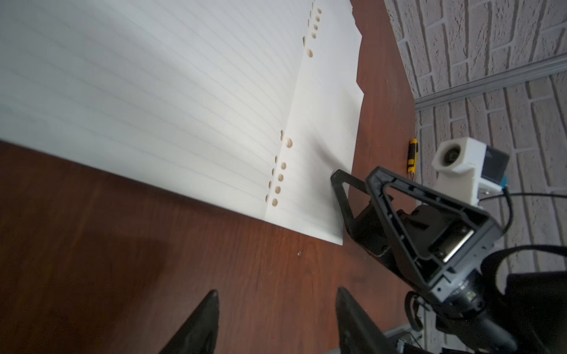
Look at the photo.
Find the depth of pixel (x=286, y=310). 0.17 m
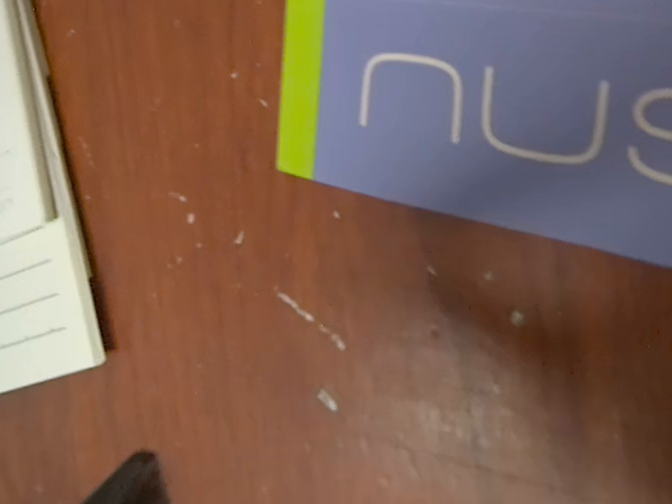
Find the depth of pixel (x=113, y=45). 0.16 m
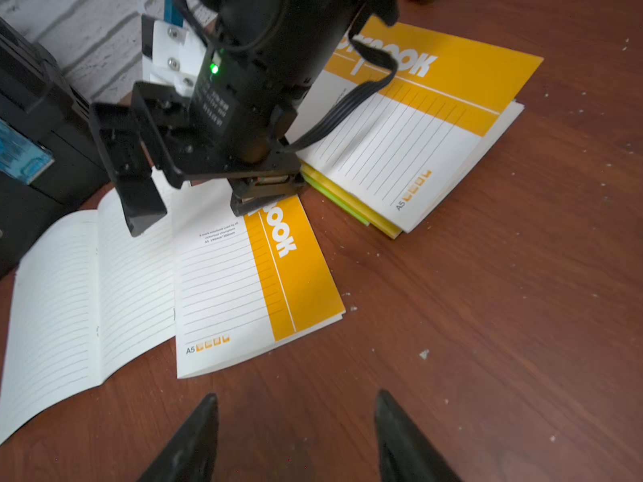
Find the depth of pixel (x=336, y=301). 0.22 m
